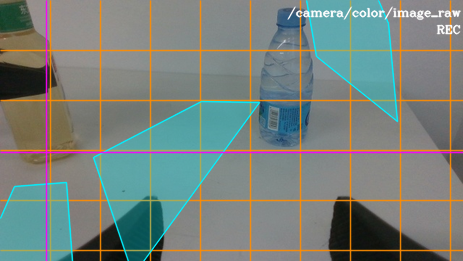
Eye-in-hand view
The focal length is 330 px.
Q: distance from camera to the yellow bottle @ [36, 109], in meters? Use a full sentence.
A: By my estimate, the yellow bottle @ [36, 109] is 0.358 meters from the camera.
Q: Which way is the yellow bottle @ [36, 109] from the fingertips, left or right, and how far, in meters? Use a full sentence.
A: The arm's lateral step to align the jaws with the yellow bottle @ [36, 109] is 0.220 meters to the left.
